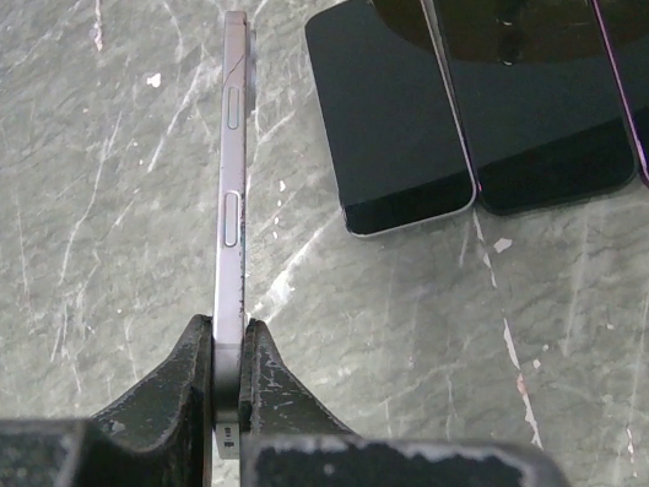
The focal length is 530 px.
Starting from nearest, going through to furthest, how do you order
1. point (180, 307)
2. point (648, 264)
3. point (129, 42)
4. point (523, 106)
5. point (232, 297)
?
point (232, 297)
point (648, 264)
point (523, 106)
point (180, 307)
point (129, 42)

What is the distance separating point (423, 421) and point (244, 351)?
0.610 ft

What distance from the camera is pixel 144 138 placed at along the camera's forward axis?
0.366m

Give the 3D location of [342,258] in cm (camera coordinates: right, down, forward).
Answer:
(0.9, 0.9, 30.4)

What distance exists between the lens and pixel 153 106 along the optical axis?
1.212ft

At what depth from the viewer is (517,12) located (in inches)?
11.72

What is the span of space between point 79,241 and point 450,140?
0.257 metres

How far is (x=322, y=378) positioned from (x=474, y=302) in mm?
90

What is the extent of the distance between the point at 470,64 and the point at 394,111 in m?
0.045

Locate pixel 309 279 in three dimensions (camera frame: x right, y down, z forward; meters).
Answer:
(-0.009, 0.021, 0.307)

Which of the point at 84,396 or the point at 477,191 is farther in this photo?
the point at 84,396

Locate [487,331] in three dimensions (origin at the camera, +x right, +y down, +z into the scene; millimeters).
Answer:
(80, 44, 274)

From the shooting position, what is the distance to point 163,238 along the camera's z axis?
1.122 ft

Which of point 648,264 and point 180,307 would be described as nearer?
point 648,264

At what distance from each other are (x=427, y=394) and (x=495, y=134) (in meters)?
0.138

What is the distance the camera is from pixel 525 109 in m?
0.286

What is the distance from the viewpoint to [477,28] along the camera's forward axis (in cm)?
30.2

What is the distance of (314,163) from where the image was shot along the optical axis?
32.2cm

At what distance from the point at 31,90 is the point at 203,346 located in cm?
39.7

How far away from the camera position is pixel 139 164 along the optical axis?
14.22 inches

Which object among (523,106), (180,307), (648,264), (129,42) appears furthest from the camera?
(129,42)

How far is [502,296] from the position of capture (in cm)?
27.6

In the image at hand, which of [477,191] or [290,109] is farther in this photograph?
[290,109]
